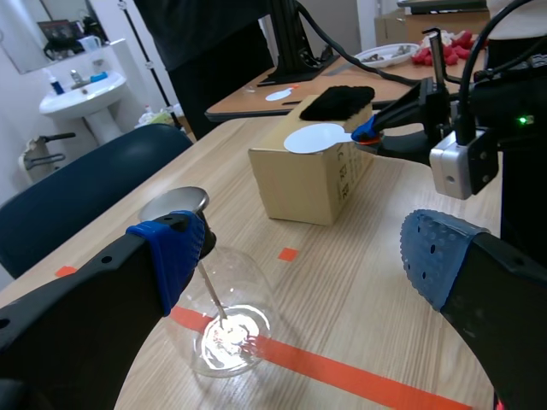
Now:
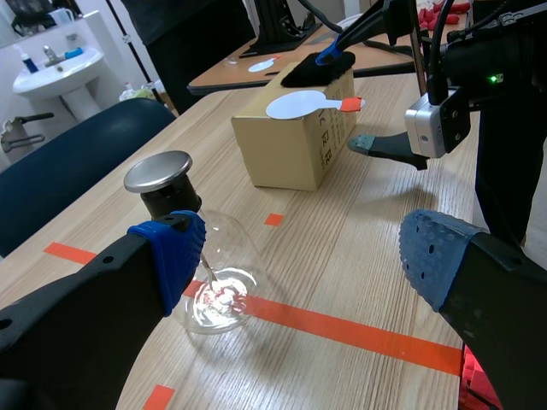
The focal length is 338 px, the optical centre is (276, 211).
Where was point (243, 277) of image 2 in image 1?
[254, 314]
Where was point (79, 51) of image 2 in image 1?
[103, 75]
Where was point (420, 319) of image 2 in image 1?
[444, 374]
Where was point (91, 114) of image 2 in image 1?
[111, 136]
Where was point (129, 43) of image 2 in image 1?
[151, 69]
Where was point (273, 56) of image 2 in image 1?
[290, 86]
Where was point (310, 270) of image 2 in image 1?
[325, 311]
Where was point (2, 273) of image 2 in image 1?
[12, 296]
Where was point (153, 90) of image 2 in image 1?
[172, 113]
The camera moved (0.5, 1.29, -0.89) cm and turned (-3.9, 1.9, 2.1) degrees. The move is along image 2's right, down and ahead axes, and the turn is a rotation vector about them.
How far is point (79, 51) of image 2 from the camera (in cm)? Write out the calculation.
Same point in image 1: (103, 75)
Lens distortion: small
Corrected for the turn = (103, 75) rotated by (3.9, -1.9, -2.1) degrees = (77, 52)
Disparity in x = 77 - 79 = -2 px, too small to triangulate
Depth ≈ 222.2 cm
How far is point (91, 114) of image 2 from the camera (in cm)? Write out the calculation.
Same point in image 1: (111, 136)
Lens distortion: small
Corrected for the turn = (111, 136) rotated by (3.9, -1.9, -2.1) degrees = (91, 116)
Disparity in y = 116 - 114 = 2 px, too small to triangulate
Depth ≈ 227.9 cm
